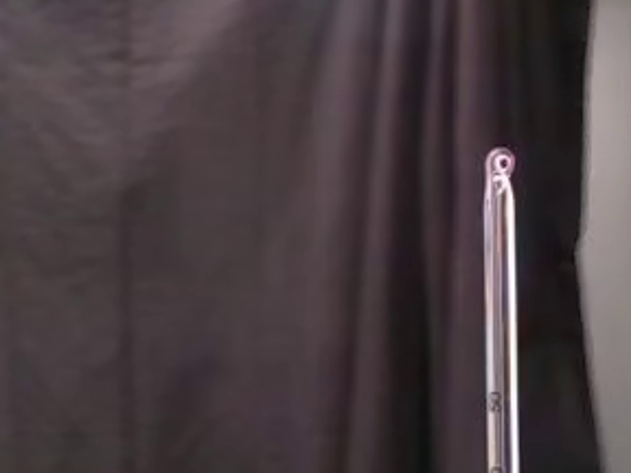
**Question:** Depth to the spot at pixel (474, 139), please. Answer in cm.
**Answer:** Around 100 centimeters

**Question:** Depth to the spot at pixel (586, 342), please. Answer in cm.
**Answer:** Around 107 centimeters

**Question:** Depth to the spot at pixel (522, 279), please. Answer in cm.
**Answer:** Around 102 centimeters

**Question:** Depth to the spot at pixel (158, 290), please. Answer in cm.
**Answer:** Around 128 centimeters

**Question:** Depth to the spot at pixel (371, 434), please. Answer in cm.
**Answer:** Around 106 centimeters

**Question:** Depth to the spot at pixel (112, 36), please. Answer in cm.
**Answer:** Around 133 centimeters

